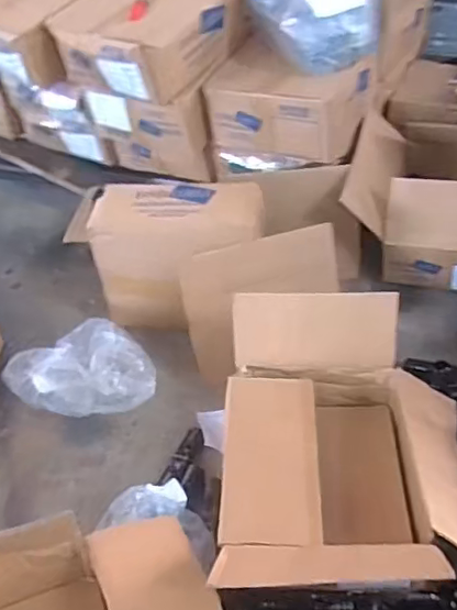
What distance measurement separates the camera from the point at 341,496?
0.94 meters

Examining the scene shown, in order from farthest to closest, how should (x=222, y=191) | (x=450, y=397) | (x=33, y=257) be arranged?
(x=33, y=257) > (x=222, y=191) > (x=450, y=397)

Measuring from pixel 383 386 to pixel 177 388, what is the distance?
38.4cm

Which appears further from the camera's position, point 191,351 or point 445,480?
point 191,351

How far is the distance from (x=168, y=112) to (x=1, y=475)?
769 mm

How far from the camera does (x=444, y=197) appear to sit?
1.25 metres

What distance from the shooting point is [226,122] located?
1.31 meters

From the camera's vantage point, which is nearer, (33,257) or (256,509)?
(256,509)

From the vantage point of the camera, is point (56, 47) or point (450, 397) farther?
point (56, 47)

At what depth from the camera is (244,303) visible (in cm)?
99.6

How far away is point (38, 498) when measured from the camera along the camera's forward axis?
1028 mm

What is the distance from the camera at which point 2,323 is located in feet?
4.44

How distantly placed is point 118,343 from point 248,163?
49.5 cm

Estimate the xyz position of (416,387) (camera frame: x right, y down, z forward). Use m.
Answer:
(0.304, 0.133, 0.990)

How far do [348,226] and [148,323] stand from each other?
484 mm

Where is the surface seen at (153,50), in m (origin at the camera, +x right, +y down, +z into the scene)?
(-0.142, -0.483, 1.192)

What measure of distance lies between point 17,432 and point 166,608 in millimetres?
495

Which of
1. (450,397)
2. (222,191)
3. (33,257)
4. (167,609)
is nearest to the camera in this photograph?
(167,609)

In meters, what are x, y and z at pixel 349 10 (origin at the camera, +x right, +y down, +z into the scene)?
(0.232, -0.562, 1.191)

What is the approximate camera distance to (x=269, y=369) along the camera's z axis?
1053mm

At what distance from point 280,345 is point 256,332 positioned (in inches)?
1.88

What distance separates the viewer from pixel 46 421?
1130mm

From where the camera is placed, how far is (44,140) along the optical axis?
1624mm
